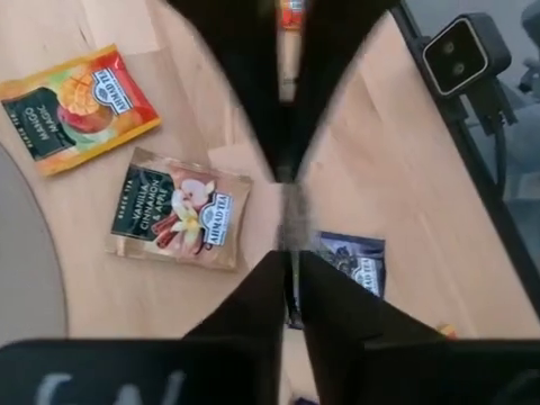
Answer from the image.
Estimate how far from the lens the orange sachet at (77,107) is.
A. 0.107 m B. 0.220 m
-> B.
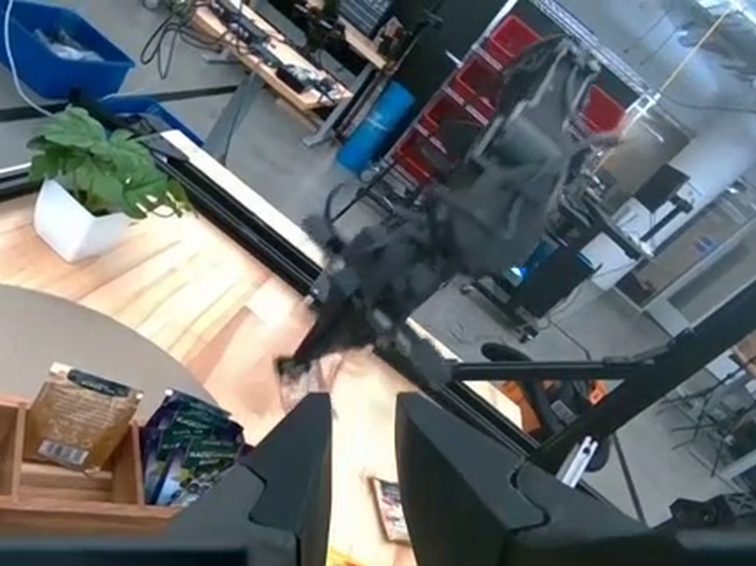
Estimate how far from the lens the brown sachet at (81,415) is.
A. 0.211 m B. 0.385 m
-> B.
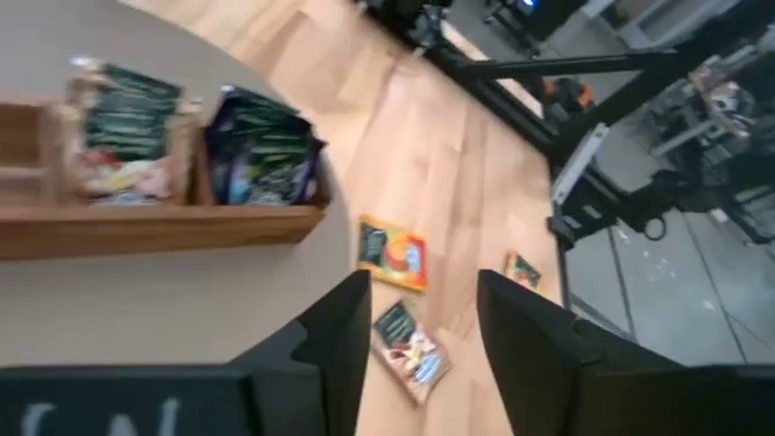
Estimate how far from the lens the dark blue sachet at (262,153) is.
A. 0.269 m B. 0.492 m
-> A.
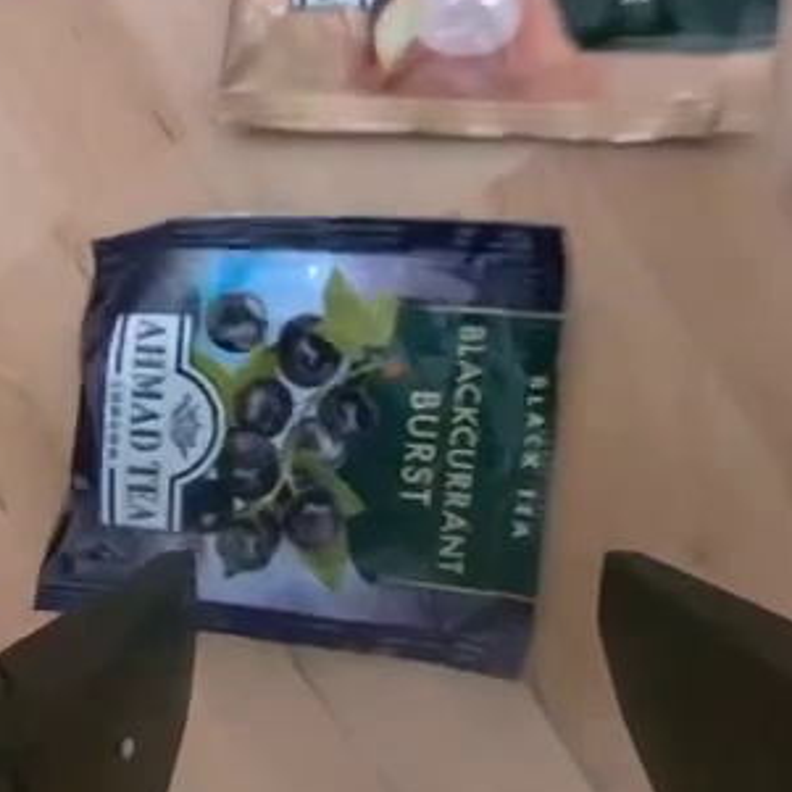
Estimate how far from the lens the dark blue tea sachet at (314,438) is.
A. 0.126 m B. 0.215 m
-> A.
